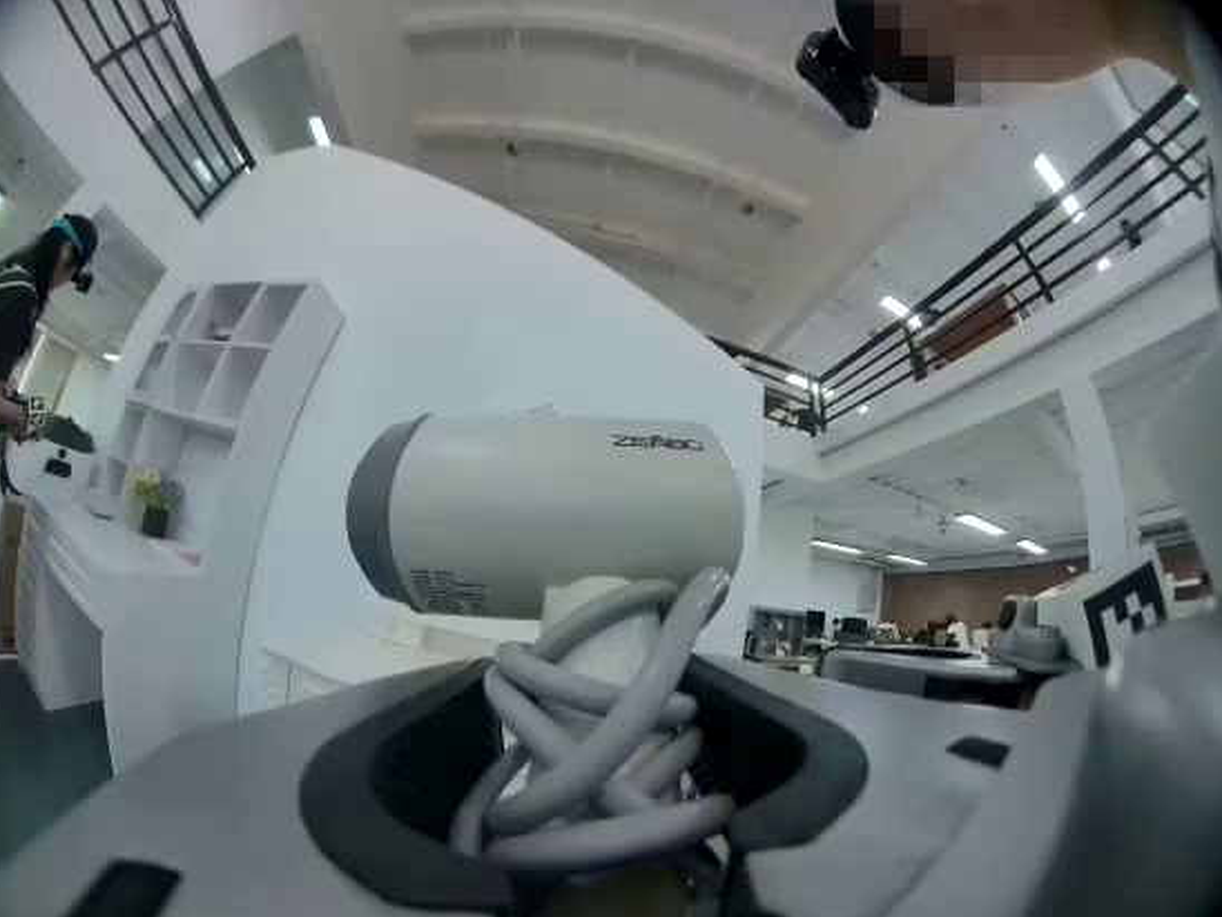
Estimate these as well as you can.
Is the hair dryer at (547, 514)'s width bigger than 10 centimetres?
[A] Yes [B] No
[B] No
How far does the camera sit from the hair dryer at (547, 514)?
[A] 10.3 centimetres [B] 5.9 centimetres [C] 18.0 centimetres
[A] 10.3 centimetres
